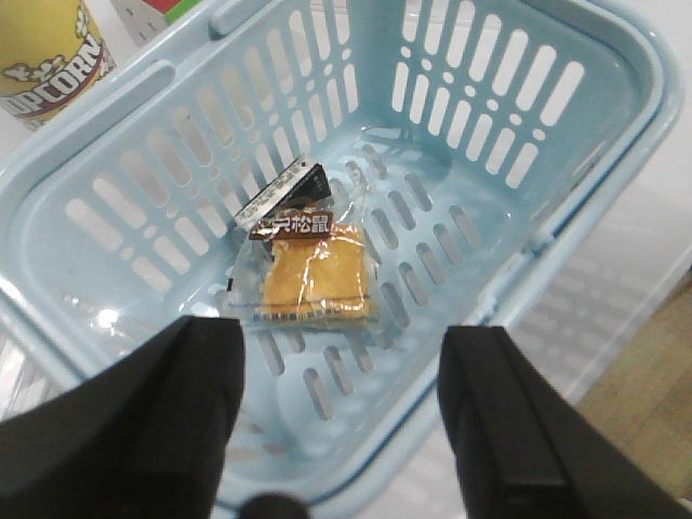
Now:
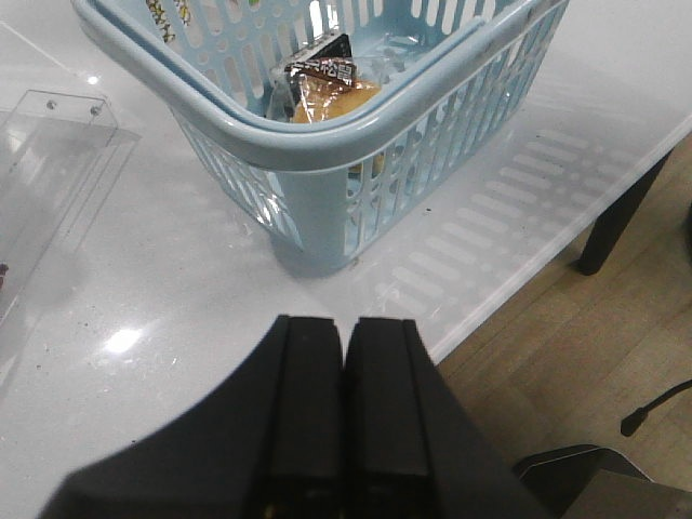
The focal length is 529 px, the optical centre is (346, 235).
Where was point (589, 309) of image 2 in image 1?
hidden
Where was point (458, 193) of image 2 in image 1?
hidden
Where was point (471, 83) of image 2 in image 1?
hidden
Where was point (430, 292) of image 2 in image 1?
[433, 479]
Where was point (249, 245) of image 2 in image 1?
hidden
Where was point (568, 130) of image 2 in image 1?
hidden
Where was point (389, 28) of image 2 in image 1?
[366, 119]
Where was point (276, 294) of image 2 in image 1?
hidden
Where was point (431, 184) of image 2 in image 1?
[427, 341]
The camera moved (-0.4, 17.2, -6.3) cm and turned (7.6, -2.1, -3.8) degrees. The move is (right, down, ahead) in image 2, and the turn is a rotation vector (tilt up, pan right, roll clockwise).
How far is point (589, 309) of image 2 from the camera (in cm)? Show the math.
Match in image 1: hidden, so can't triangulate
Estimated depth ≈ 118.9 cm
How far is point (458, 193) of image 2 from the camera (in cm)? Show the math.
Match in image 1: hidden, so can't triangulate
Estimated depth ≈ 44.2 cm
